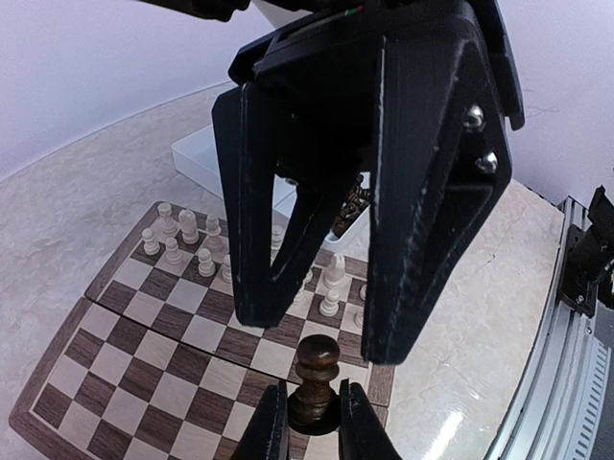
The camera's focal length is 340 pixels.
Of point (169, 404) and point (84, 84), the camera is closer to point (169, 404).
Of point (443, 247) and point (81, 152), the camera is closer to point (443, 247).
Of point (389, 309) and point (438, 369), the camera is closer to point (389, 309).
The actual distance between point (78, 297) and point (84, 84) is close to thirty-nine centimetres.
